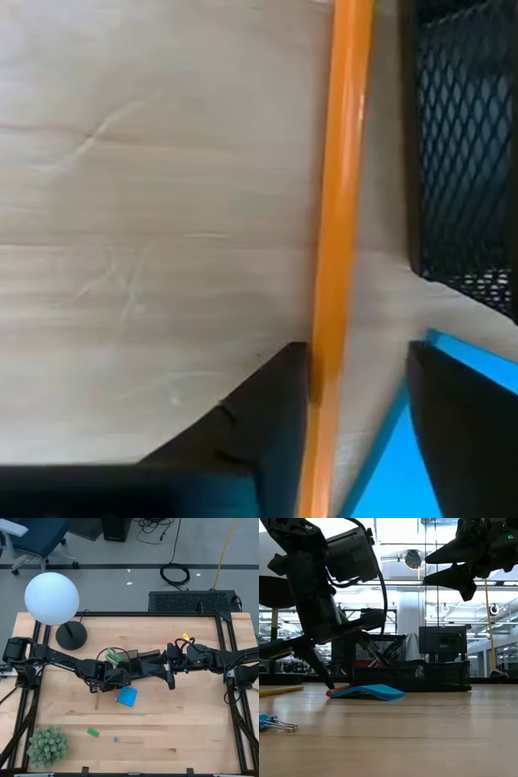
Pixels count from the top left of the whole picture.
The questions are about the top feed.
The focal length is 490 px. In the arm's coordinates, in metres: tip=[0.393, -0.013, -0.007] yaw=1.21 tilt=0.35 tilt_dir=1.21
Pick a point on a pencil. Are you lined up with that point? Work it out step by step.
Pencil: at (336, 254)
Where the gripper would land: (350, 358)
Gap right in the picture ~ -0.005 m
Gap up in the picture ~ 0.026 m
Picture right, in the arm's axes = (cos(yaw), sin(yaw)) = (cos(1.21), sin(1.21)) = (0.353, 0.936)
Picture up, in the arm's axes = (-sin(yaw), cos(yaw)) = (-0.936, 0.353)
Move = gap right * picture right + gap up * picture up = -0.005 * (0.353, 0.936) + 0.026 * (-0.936, 0.353) = (-0.026, 0.004) m
Target = tip + move = (0.393, -0.013) + (-0.026, 0.004) = (0.367, -0.009) m
Length of the move = sqrt((-0.026)**2 + 0.004**2) = 0.026 m
Lined up (within 0.02 m)? 0.026 >= 0.02, so no
